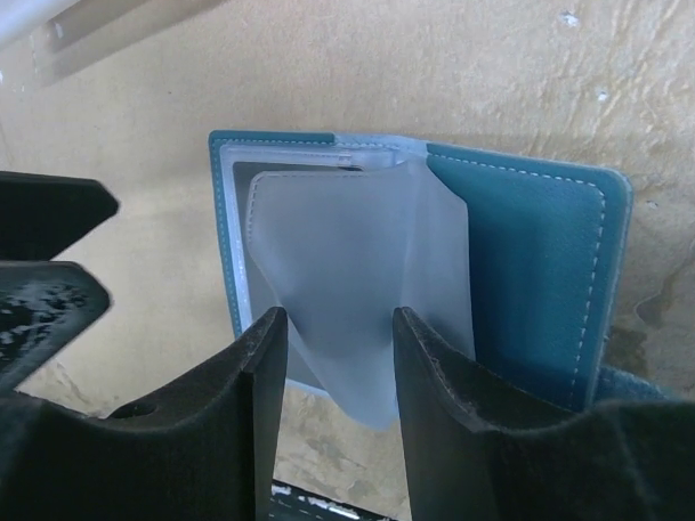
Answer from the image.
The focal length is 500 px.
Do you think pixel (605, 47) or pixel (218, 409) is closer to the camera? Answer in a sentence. Of pixel (605, 47) and pixel (218, 409), the shallower in depth is pixel (218, 409).
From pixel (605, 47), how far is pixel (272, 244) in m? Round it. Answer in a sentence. A straight line from pixel (605, 47) to pixel (272, 244) would be 0.11 m long.
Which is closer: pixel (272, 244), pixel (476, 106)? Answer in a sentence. Of pixel (272, 244) and pixel (476, 106), the camera is closer to pixel (476, 106).
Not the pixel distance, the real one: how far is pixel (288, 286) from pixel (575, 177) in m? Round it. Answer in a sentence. The straight-line distance between pixel (288, 286) and pixel (575, 177) is 0.09 m.
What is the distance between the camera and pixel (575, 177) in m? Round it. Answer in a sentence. The camera is separated from pixel (575, 177) by 0.12 m.
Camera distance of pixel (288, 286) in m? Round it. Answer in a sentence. Pixel (288, 286) lies at roughly 0.16 m from the camera.
